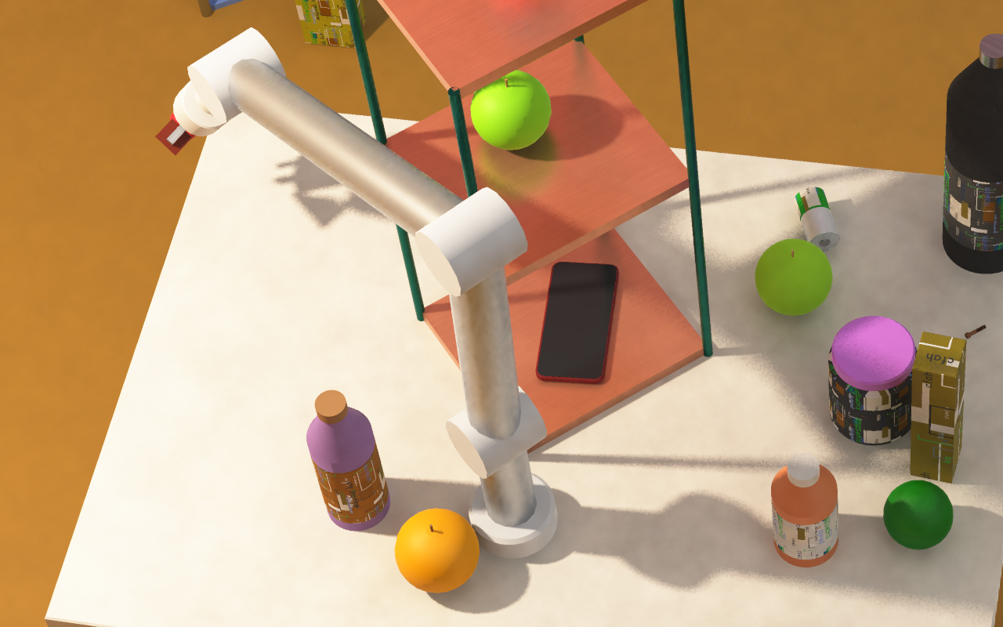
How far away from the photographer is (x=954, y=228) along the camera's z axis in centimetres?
294.4

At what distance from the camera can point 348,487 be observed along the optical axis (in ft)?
9.239

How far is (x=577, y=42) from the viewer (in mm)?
2824

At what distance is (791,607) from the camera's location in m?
2.784

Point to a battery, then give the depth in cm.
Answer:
(816, 218), 300.1 cm

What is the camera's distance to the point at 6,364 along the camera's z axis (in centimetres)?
386.0

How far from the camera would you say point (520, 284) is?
301.7 cm

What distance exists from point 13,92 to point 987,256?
5.543 ft

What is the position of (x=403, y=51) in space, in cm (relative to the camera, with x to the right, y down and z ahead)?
(-13.8, -36.9, 409.7)

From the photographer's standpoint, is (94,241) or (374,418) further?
(94,241)

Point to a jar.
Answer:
(871,380)

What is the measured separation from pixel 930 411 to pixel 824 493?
5.07 inches

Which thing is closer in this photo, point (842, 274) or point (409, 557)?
point (409, 557)

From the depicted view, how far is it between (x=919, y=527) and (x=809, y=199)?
1.376 ft

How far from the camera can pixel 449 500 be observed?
2893 millimetres

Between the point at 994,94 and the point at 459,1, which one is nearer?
the point at 459,1

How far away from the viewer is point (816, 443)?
2.885m

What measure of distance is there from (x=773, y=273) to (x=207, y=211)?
629 millimetres

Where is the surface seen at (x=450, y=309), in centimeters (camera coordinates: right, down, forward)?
(-5.3, -0.4, 300.9)
